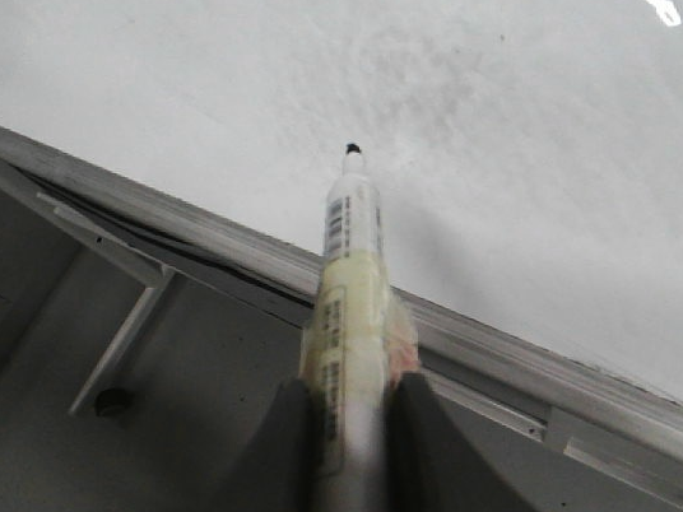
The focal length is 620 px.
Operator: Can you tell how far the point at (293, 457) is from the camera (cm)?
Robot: 8.6 centimeters
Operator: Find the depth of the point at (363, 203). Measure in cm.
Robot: 15.7 centimeters
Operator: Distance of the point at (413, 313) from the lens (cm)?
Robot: 25.3 centimeters
